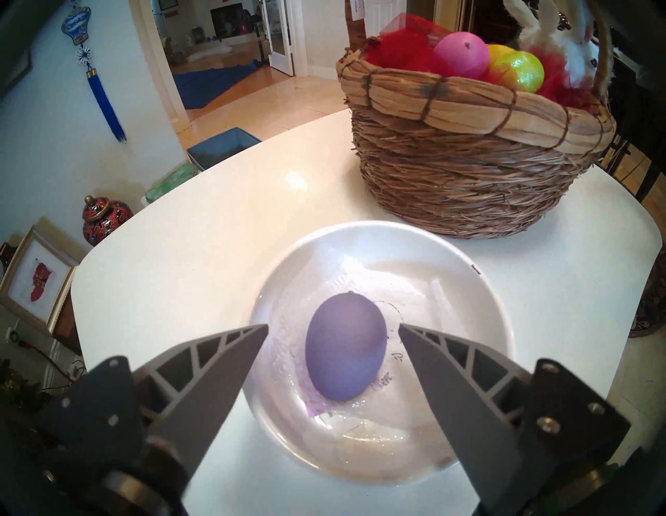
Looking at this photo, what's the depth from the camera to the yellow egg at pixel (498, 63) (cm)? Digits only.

14.1

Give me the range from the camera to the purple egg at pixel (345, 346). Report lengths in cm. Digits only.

11.5

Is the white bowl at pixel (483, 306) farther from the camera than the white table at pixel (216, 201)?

no

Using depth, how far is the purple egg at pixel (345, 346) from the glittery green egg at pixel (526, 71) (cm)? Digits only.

20.7

